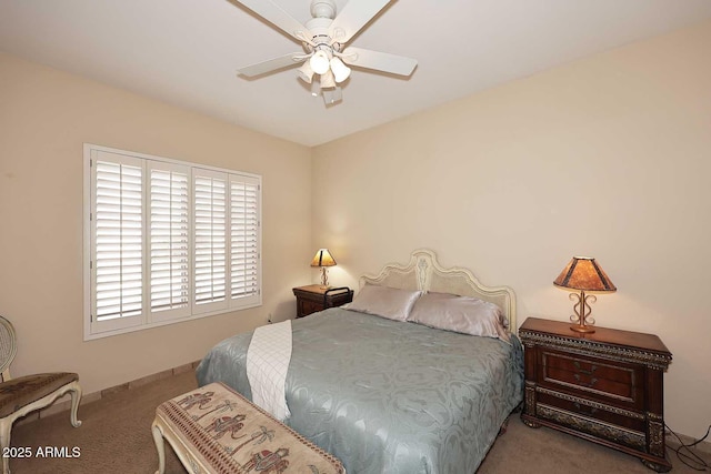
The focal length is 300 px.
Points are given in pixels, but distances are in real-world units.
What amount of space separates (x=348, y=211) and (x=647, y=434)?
3.34 m

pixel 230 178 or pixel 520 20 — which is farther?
pixel 230 178

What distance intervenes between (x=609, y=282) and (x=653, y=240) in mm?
472

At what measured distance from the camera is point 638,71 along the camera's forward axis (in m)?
2.24

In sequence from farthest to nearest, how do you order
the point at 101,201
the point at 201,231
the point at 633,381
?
the point at 201,231 > the point at 101,201 > the point at 633,381

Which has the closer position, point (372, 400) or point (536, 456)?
point (372, 400)

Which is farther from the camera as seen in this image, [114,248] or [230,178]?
[230,178]

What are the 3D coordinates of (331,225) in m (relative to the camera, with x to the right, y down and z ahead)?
(-0.34, -0.16, 4.35)

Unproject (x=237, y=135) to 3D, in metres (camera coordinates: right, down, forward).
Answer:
(-1.45, -1.24, 3.73)

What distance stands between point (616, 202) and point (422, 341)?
1.82m

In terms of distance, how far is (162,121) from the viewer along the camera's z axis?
3131 mm

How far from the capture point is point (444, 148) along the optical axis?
323 centimetres

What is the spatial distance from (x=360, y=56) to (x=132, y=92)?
2.46m

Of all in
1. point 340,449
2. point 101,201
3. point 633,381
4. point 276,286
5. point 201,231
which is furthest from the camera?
point 276,286

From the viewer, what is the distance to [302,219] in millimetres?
4527

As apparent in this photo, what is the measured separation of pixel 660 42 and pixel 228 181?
13.2 ft

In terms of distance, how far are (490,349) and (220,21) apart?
114 inches

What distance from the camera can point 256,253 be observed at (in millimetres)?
3918

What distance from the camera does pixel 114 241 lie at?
9.14 ft

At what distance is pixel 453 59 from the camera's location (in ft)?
7.83

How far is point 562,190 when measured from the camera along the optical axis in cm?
255

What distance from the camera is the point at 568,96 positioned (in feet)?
8.25

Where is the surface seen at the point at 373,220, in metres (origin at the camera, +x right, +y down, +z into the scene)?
(0.23, -0.21, 3.85)
